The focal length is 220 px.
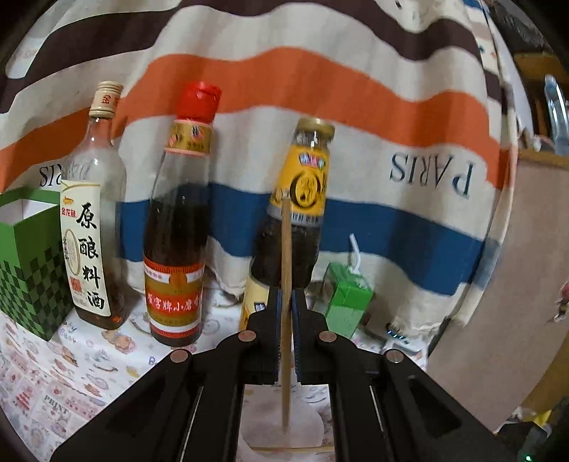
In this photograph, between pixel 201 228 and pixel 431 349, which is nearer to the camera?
pixel 201 228

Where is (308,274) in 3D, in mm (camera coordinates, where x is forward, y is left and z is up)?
(196, -23, -34)

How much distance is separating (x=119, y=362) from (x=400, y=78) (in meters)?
0.46

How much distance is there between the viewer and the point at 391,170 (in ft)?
0.76

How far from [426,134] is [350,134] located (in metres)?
0.09

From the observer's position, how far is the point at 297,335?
0.08 meters

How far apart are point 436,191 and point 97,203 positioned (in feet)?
1.03

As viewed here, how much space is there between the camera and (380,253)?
0.26 metres

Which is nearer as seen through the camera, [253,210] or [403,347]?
[253,210]

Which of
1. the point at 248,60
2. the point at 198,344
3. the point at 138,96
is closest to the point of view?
the point at 138,96

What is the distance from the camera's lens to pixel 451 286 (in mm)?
170

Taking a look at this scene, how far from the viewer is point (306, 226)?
0.18 m

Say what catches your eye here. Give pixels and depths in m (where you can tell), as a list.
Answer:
- green carton (347, 299): 0.208 m
- thin chopstick (286, 270)

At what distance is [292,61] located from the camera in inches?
5.82

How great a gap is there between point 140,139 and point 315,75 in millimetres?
172

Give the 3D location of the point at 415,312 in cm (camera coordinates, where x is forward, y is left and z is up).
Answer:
(18.2, -13.4, -7.6)

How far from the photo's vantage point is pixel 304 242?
0.597 feet

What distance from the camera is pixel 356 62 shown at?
0.16 m
